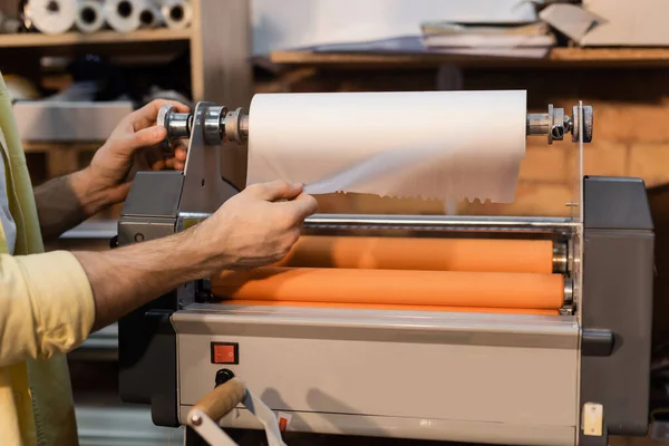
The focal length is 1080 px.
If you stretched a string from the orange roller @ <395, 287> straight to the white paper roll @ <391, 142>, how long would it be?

15.9 cm.

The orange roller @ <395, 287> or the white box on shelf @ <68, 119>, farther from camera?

The white box on shelf.

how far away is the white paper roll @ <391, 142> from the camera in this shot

118.7 cm.

